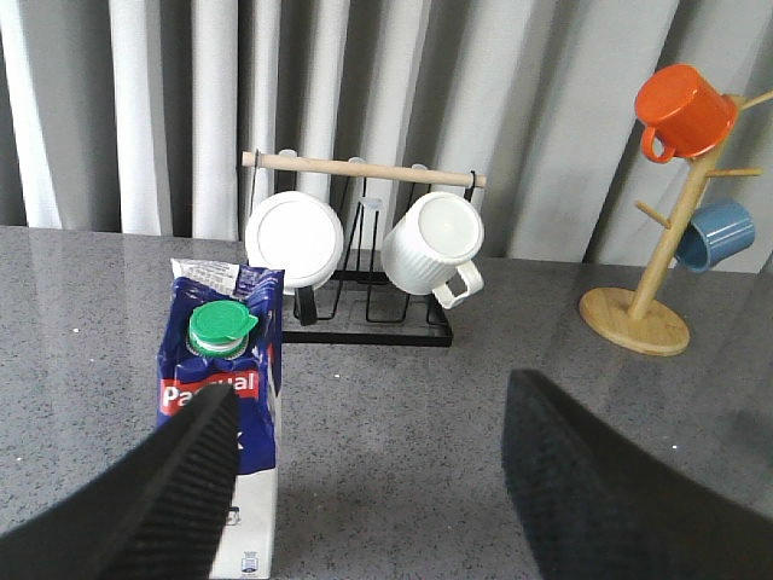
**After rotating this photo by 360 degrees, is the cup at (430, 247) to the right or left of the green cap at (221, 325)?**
right

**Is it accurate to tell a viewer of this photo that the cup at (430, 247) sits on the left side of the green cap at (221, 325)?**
no

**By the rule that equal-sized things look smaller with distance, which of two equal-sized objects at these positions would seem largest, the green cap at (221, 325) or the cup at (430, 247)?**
the green cap

